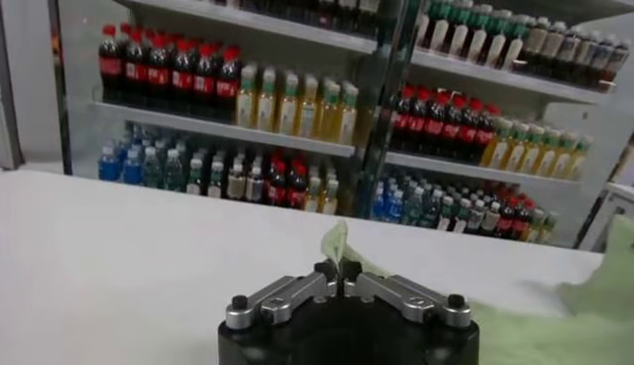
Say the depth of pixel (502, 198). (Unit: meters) 1.37 metres
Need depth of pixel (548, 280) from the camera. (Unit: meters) 0.42 metres
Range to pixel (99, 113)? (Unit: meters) 1.05 metres
